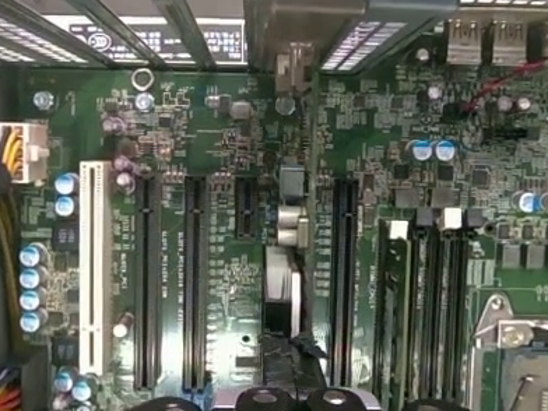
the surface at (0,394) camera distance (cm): 20.3
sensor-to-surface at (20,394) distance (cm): 21.3
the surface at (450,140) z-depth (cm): 23.0
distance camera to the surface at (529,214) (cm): 23.5
